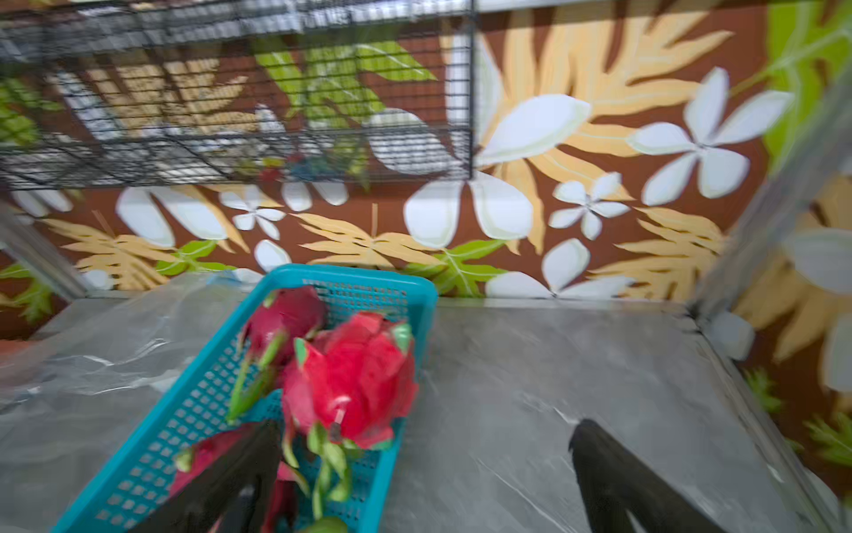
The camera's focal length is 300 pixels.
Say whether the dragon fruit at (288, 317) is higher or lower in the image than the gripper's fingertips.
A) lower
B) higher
B
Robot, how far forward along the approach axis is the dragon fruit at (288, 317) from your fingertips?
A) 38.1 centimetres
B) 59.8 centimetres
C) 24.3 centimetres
C
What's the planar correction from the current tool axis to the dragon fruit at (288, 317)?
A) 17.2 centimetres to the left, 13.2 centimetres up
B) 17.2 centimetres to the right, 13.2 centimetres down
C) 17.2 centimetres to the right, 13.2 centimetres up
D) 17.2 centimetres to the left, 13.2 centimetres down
D
